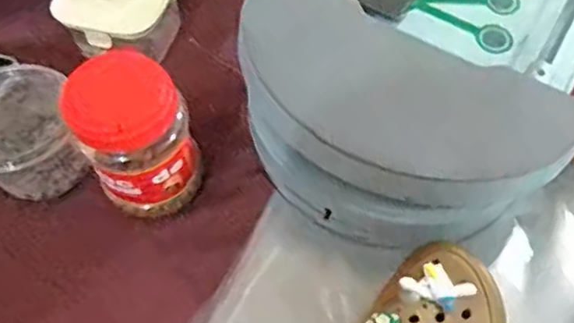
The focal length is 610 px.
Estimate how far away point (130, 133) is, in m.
0.49
